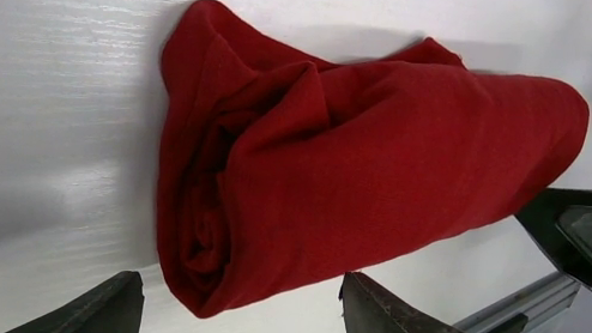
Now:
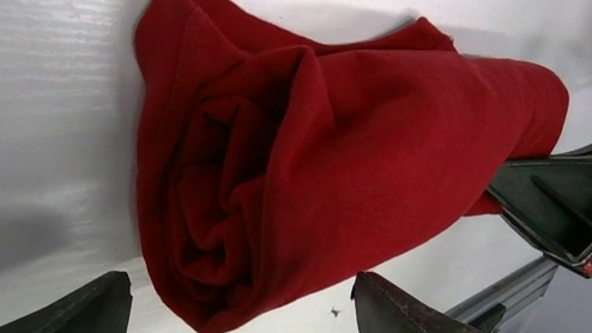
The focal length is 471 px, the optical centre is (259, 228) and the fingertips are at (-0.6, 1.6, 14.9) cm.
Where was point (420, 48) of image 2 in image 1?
[420, 61]
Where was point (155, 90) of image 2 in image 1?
[177, 106]
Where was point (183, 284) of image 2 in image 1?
[190, 275]
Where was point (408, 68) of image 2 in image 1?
[401, 78]
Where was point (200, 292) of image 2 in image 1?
[203, 283]
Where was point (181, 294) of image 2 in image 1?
[187, 284]
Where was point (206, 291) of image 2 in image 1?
[207, 282]
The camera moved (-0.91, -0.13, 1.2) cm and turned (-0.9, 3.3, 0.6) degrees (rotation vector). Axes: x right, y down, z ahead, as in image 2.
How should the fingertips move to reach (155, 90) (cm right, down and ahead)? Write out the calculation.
Match in image 1: (177, 106)
Lens distortion: small
Corrected for the turn = (177, 106) rotated by (0.9, -3.3, -0.6) degrees = (147, 98)
Shift in x = 147 - 155 = -8 px, too small to triangulate
Depth by eye ≈ 14.5 cm
Right of the camera = (x - centre x) · depth / focal length = (155 - 259) · 14.5 / 471 = -3.2 cm
Down from the camera = (y - centre y) · depth / focal length = (90 - 228) · 14.5 / 471 = -4.2 cm
Offset = (right, down, depth) - fingertips = (-3.2, -4.2, 14.5) - (-0.6, 1.6, 14.9) = (-2.6, -5.8, -0.4) cm
Would closing now pinch that exact spot? no
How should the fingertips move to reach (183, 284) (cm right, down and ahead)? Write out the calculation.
Match in image 1: (190, 275)
Lens distortion: small
Corrected for the turn = (190, 275) rotated by (0.9, -3.3, -0.6) degrees = (163, 269)
Shift in x = 163 - 183 = -20 px
Pixels from centre = 163 - 259 = -96 px
Depth = (focal length · move right - pixels from centre · move ahead) / shift = (471 · (-0.91) - (-96) · 1.2) / (-20) = (-428.61 - (-115.2)) / (-20) = -313.41 / (-20) = 15.7 cm
Right of the camera = (x - centre x) · depth / focal length = (183 - 259) · 15.7 / 471 = -2.5 cm
Down from the camera = (y - centre y) · depth / focal length = (284 - 228) · 15.7 / 471 = 1.9 cm
Offset = (right, down, depth) - fingertips = (-2.5, 1.9, 15.7) - (-0.6, 1.6, 14.9) = (-1.9, 0.3, 0.8) cm
Would closing now pinch that exact spot? yes
